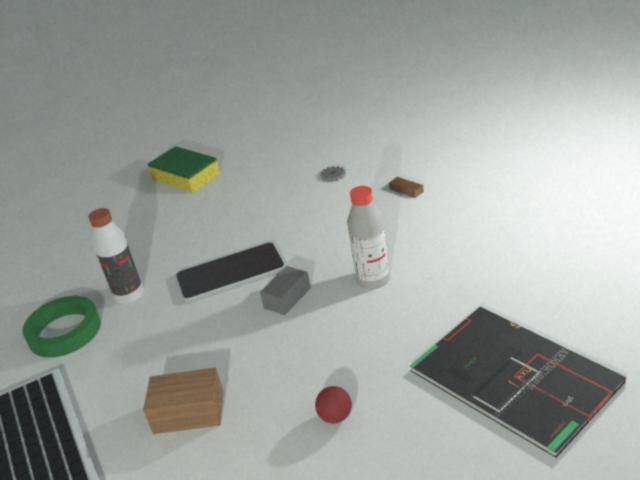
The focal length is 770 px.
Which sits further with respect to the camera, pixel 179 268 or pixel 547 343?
pixel 179 268

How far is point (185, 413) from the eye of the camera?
2.960ft

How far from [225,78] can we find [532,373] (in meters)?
1.14

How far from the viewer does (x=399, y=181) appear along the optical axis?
1278mm

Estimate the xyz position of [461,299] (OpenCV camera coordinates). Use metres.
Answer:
(0.190, 0.080, 1.036)

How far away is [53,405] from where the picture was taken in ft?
3.15

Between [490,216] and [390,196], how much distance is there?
0.17 meters

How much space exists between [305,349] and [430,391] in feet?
0.59

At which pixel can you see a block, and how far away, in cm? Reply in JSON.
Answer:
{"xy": [285, 290], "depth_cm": 105.6}

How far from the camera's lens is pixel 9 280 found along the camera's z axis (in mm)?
1235

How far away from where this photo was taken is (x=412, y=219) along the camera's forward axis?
120.7 centimetres

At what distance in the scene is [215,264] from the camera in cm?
117.2

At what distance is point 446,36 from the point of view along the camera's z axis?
179.5 centimetres

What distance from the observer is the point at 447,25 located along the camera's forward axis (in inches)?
72.85

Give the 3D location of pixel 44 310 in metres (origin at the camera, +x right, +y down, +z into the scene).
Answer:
(-0.399, 0.102, 1.115)

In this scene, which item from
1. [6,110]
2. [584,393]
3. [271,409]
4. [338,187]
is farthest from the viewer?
[6,110]

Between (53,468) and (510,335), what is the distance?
0.56 metres

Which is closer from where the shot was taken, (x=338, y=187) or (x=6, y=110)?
(x=338, y=187)
